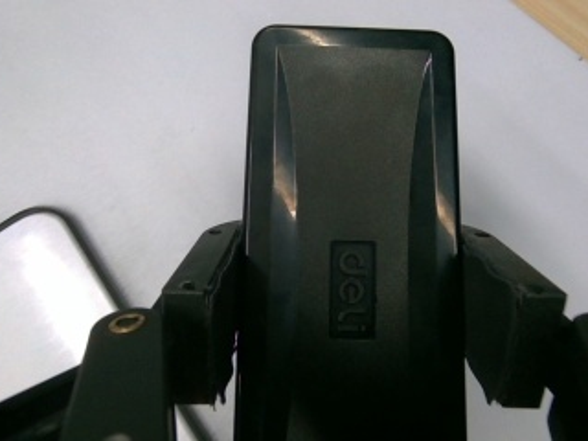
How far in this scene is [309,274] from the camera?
0.076 meters

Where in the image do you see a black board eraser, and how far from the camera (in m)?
[350,212], 0.078 m

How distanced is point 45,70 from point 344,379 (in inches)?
9.22

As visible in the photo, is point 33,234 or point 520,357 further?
point 33,234

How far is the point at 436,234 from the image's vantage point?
7.7 centimetres

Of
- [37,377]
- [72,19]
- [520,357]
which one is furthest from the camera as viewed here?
[72,19]

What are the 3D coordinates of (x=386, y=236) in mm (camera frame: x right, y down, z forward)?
(18, 3, 77)

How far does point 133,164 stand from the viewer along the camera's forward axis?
0.195m

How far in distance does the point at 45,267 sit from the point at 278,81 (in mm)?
151

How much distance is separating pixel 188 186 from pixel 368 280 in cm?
13.4

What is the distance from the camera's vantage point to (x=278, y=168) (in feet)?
0.262

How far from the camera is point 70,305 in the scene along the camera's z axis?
0.559 ft

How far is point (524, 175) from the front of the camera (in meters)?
0.180

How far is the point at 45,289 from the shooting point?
6.84 inches

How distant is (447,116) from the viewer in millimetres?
81

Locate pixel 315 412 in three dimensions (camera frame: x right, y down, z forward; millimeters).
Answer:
(4, 35, 72)

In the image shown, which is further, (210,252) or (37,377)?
(37,377)

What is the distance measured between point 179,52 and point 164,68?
0.50 inches
